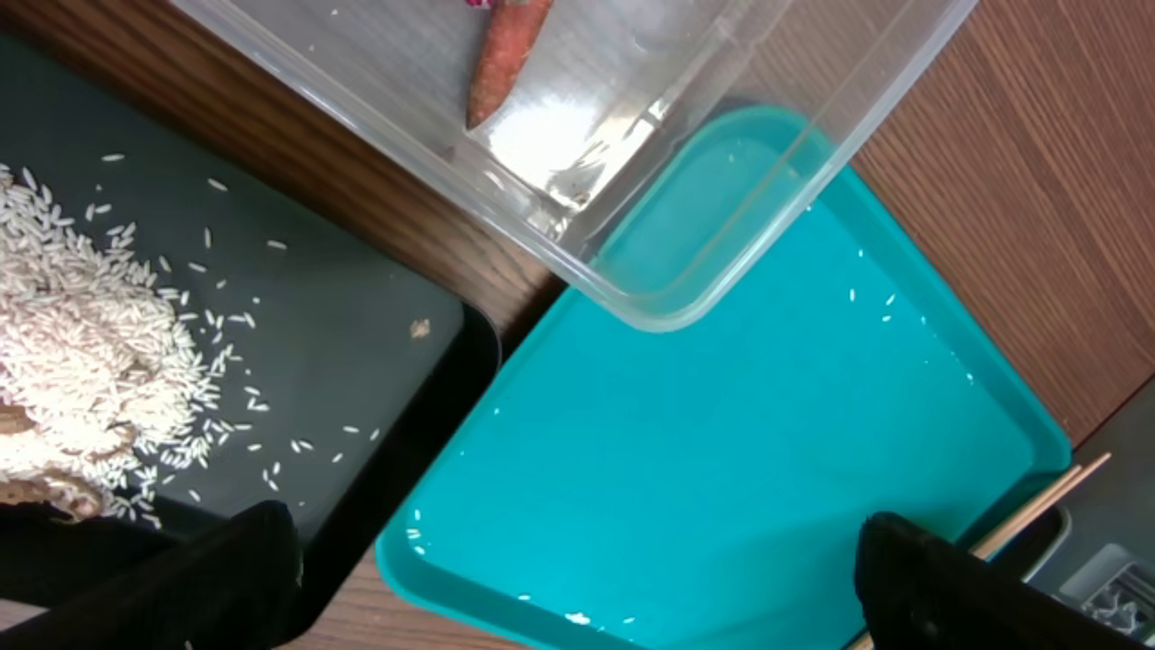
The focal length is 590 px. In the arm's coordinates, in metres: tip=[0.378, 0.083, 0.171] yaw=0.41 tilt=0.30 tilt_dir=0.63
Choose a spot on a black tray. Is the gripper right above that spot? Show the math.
Black tray: at (347, 371)
Where the gripper would land: (459, 253)
Error right in the image ≈ -0.052 m
Error up in the image ≈ -0.049 m
Image right, in the arm's axes = (cos(yaw), sin(yaw)) = (cos(0.41), sin(0.41)) = (0.917, 0.399)
Image up, in the arm's axes = (-sin(yaw), cos(yaw)) = (-0.399, 0.917)
Move = error right * image right + error up * image up = -0.052 * (0.917, 0.399) + (-0.049) * (-0.399, 0.917) = (-0.028, -0.066) m
Target = tip + move = (0.378, 0.083) + (-0.028, -0.066) = (0.350, 0.017) m
Distance to move = sqrt((-0.028)^2 + (-0.066)^2) = 0.072 m
Lined up (within 0.02 m)? 0.072 >= 0.02, so no
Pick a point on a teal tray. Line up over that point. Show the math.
Teal tray: at (663, 472)
Where the gripper would land: (459, 253)
Error right in the image ≈ 0.104 m
Error up in the image ≈ -0.134 m
Image right, in the arm's axes = (cos(yaw), sin(yaw)) = (cos(0.41), sin(0.41)) = (0.917, 0.399)
Image up, in the arm's axes = (-sin(yaw), cos(yaw)) = (-0.399, 0.917)
Move = error right * image right + error up * image up = 0.104 * (0.917, 0.399) + (-0.134) * (-0.399, 0.917) = (0.149, -0.081) m
Target = tip + move = (0.378, 0.083) + (0.149, -0.081) = (0.527, 0.002) m
Distance to move = sqrt(0.149^2 + (-0.081)^2) = 0.170 m
Lined up before moving (within 0.02 m)? 0.170 >= 0.02, so no
